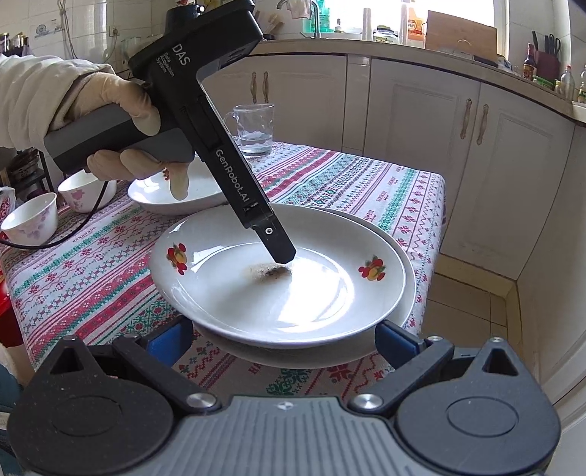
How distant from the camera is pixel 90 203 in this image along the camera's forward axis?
13.50 inches

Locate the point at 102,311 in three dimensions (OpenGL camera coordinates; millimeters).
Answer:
(-167, -63, -201)

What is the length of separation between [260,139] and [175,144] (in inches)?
13.93

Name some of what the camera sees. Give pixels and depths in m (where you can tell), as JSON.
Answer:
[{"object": "glass mug", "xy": [255, 130]}, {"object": "small brown stain", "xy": [270, 272], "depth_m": 0.192}]

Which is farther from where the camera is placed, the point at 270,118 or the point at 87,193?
the point at 270,118

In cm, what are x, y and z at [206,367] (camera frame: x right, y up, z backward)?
(-5.7, -8.5, -16.8)

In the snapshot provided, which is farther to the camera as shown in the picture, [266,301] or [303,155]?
[303,155]

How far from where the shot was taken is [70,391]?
1.76 inches

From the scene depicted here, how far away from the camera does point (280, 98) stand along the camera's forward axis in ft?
3.423

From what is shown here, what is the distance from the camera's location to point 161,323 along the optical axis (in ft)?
0.647

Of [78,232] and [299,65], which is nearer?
[78,232]

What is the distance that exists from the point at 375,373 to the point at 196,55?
0.755ft

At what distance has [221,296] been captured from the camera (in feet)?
0.558

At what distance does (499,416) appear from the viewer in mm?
40

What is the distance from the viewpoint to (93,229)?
320mm

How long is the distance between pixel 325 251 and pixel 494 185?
35.59 inches

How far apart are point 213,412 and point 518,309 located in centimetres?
112.7

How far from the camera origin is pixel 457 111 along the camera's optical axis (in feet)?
2.431
